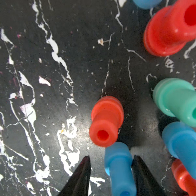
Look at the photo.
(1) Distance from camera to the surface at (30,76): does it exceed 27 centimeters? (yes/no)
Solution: no
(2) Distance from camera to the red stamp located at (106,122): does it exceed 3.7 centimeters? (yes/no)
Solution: yes
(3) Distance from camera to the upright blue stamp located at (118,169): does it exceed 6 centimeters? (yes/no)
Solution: yes
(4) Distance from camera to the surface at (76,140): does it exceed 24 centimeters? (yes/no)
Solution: no
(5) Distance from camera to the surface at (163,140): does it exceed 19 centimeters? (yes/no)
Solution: no
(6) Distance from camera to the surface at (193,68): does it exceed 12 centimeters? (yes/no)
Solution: no
